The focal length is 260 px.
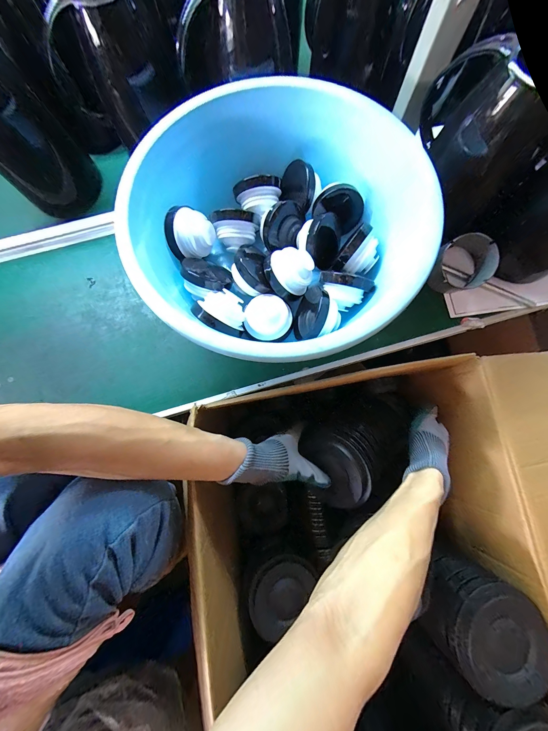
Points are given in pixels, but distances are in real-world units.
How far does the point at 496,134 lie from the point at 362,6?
316 millimetres

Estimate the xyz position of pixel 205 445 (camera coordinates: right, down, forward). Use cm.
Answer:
(-7.8, 9.0, 29.0)

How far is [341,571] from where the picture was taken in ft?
0.821

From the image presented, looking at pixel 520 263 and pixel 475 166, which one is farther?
pixel 520 263

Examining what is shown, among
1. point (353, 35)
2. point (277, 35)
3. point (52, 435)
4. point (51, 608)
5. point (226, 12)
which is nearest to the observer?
point (52, 435)

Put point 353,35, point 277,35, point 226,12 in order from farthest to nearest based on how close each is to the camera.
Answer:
point 353,35 > point 277,35 > point 226,12

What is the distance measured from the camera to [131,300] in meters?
0.414

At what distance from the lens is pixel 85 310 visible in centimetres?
41.3

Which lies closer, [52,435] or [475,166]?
[52,435]

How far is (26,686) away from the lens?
8.84 inches

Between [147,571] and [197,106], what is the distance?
1.898 ft

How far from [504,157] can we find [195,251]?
0.399 meters

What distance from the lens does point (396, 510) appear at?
0.297 meters

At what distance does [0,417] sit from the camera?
193 mm

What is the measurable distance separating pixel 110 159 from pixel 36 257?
234 millimetres

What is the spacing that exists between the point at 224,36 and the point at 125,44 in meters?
0.163

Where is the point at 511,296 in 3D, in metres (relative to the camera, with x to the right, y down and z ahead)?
(0.374, -0.108, 0.403)

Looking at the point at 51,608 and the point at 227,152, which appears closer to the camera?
the point at 51,608

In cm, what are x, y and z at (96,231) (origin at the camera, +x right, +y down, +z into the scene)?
(-30.3, -22.8, 43.8)

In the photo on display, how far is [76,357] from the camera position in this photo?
1.333ft

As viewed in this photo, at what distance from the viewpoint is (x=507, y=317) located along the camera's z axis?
410mm

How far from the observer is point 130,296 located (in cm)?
41.8

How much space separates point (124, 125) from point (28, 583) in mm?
711
